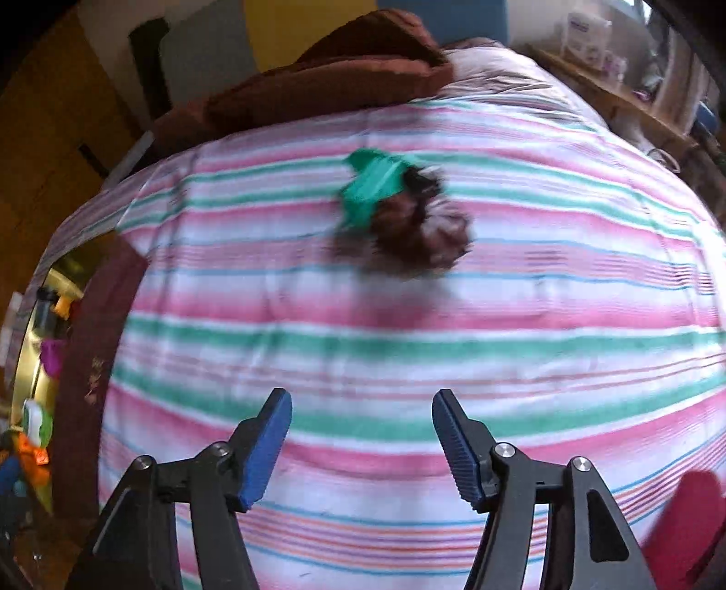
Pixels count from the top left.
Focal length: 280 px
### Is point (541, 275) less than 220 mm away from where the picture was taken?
yes

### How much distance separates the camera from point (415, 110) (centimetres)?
28.9 cm

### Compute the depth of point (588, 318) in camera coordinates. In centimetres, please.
14.6 cm

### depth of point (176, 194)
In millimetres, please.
274 mm

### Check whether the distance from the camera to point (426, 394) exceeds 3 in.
yes

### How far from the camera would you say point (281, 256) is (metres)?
0.199 m

